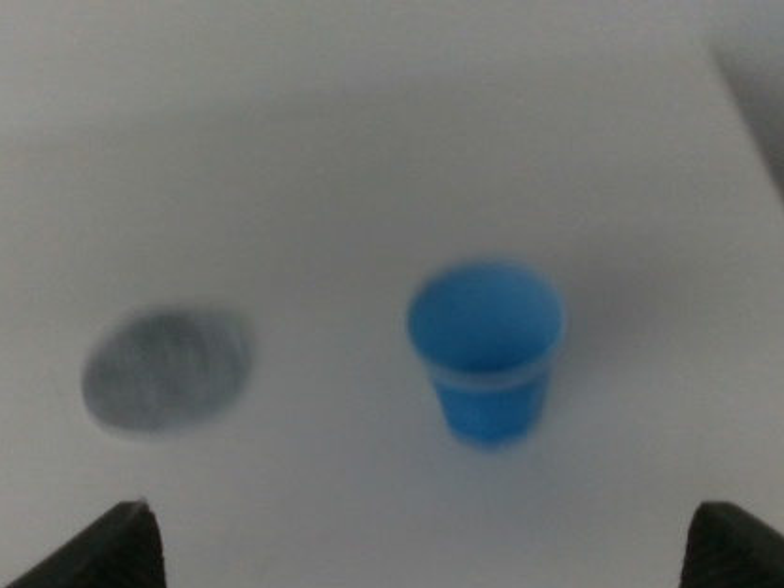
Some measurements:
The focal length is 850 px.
The distance separating the cup from the fingertips is 0.29 m.
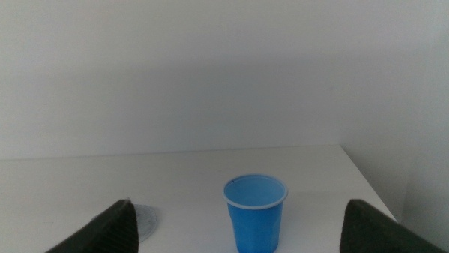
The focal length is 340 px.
The distance separating the cup from the fingertips is 0.25 m.
